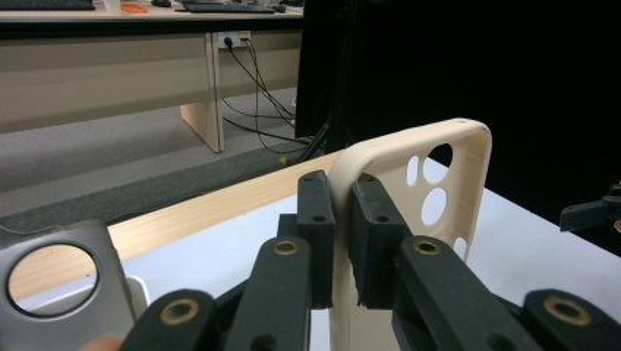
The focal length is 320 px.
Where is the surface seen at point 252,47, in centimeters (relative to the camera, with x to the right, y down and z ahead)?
(-29.5, -65.9, 162.2)

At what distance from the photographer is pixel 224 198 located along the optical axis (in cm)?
52.9

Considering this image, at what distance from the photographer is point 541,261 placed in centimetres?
43.8

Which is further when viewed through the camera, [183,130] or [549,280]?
[183,130]

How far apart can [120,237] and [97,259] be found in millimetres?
227

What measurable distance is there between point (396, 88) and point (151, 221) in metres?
1.133

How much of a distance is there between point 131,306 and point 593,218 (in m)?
0.418

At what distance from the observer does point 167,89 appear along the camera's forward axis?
1545 mm

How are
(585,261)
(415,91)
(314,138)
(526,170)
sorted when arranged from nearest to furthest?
(585,261) → (526,170) → (415,91) → (314,138)

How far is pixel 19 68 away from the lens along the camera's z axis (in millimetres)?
1190

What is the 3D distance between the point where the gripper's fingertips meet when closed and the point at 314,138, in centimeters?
163.8

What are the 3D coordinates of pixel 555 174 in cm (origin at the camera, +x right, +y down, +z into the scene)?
(73.8, -0.4, 94.7)

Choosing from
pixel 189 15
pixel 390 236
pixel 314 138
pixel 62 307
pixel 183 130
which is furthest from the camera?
pixel 183 130

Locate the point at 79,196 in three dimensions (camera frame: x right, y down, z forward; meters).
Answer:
(-1.085, 0.097, 1.484)

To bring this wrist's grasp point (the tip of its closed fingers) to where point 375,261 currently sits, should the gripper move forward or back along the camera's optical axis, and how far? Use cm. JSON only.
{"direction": "back", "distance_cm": 3.6}

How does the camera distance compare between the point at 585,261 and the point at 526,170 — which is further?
the point at 526,170

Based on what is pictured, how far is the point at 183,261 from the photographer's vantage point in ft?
1.271

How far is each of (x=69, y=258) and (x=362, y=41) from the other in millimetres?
1325

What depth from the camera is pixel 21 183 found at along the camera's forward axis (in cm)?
153.3

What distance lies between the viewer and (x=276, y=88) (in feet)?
6.131

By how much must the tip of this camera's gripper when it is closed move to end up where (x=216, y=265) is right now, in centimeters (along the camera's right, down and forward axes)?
(-12.4, 10.2, 27.3)

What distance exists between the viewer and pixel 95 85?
4.451 ft

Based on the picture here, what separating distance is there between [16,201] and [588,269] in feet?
6.510

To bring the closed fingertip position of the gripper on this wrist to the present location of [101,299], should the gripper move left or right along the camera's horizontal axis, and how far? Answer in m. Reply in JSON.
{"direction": "left", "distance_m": 0.169}

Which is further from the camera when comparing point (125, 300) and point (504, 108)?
point (504, 108)

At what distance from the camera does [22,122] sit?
50.28 inches

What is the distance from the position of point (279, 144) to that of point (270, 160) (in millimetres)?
190
